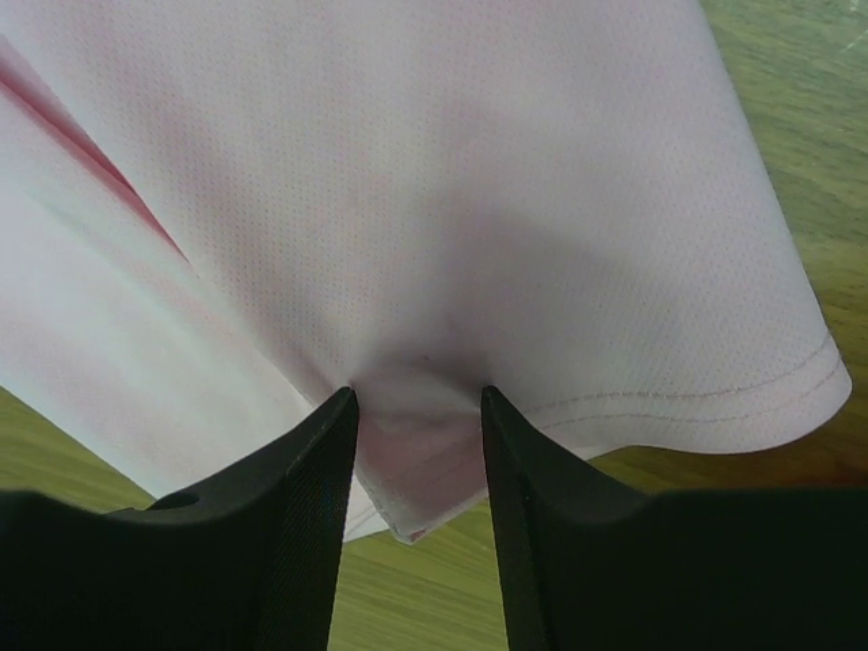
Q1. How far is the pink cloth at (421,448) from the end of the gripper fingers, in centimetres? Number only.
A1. 2.6

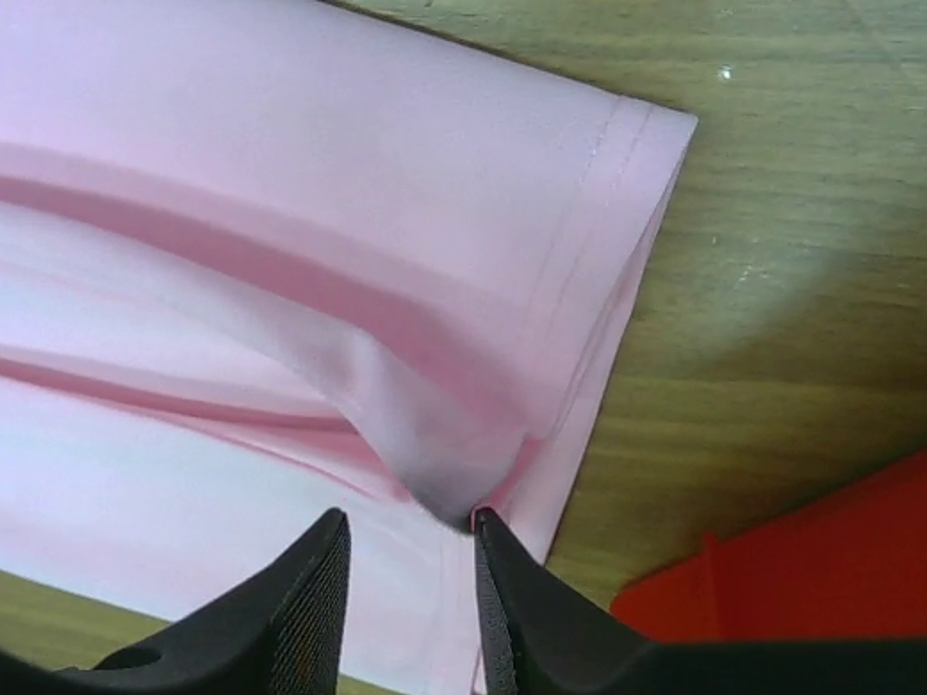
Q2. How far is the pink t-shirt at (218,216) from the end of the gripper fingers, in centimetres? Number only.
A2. 10.0

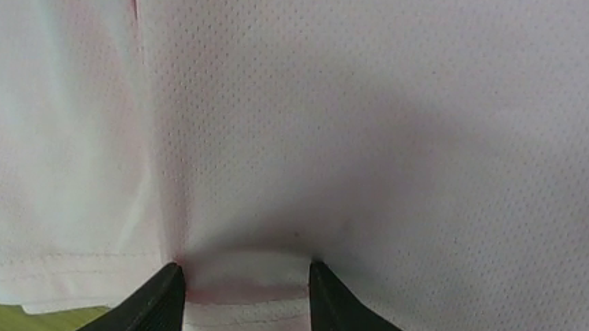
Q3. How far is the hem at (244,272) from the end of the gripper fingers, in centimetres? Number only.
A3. 1.1

